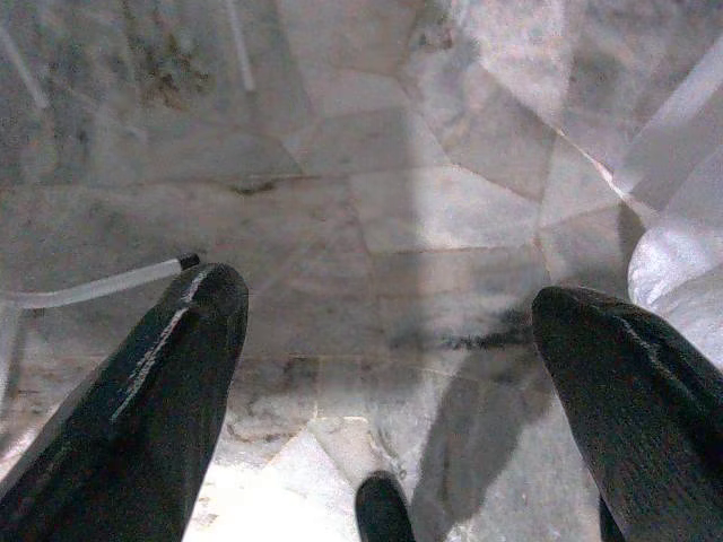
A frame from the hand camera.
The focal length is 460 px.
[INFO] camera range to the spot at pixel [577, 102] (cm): 76.5
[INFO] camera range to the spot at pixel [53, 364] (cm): 68.0
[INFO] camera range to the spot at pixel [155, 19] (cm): 87.1
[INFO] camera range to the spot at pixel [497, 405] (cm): 62.6
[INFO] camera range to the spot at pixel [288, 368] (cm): 65.8
